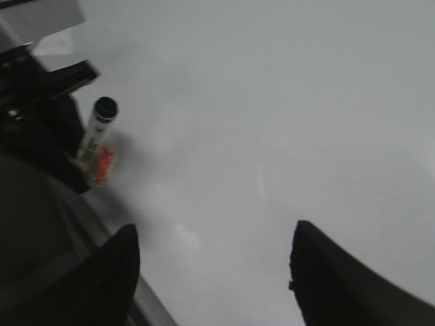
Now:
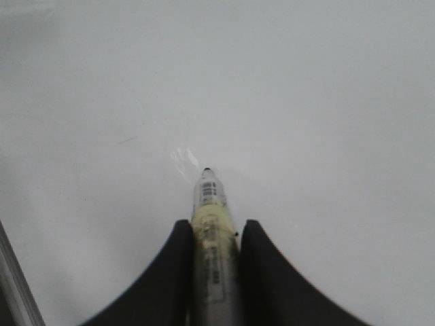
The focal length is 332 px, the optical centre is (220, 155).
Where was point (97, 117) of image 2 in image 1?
[166, 141]
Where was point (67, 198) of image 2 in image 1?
[149, 192]
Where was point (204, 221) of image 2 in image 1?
moved
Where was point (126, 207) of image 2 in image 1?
[190, 189]
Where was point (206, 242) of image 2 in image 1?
moved
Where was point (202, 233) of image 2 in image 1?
on the gripper
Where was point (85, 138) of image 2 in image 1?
[158, 155]
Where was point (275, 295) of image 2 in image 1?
on the gripper
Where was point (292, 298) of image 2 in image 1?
on the gripper
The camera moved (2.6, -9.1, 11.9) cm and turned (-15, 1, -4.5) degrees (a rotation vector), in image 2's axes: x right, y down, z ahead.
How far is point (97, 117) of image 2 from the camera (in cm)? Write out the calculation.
In image 1: (166, 141)
Lens distortion: small
With the camera's turn undone = (166, 141) rotated by (15, -1, 4.5) degrees = (162, 46)
Shift in y = 46 − 117 = -71 px
Pixels from centre = 46 − 155 = -109 px
Depth = (focal length × move down − pixels from centre × move ahead) ÷ shift = (332 × (-9.1) − (-109) × 11.9) ÷ (-71) = (-3021.2 − (-1297.1)) ÷ (-71) = -1724.1 ÷ (-71) = 24.3 cm
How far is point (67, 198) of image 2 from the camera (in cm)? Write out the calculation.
In image 1: (149, 192)
Lens distortion: small
With the camera's turn undone = (149, 192) rotated by (15, -1, 4.5) degrees = (143, 99)
Shift in y = 99 − 198 = -99 px
Pixels from centre = 99 − 155 = -56 px
Depth = (focal length × move down − pixels from centre × move ahead) ÷ shift = (332 × (-9.1) − (-56) × 11.9) ÷ (-99) = (-3021.2 − (-666.4)) ÷ (-99) = -2354.8 ÷ (-99) = 23.8 cm
